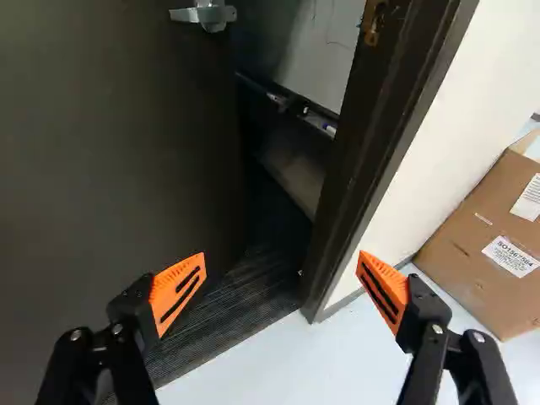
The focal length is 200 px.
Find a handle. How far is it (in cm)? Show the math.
Pixel: (205, 14)
Opposite edges: (170, 16), (236, 16)
Apparent span = 236 - 170 = 66 px
Actual span ≈ 13.9 cm
Depth = focal length × actual span / apparent span = 200 × 13.9 / 66 = 42.1 cm
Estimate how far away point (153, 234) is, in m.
0.592
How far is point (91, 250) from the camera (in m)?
0.471
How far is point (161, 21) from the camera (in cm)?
39.6
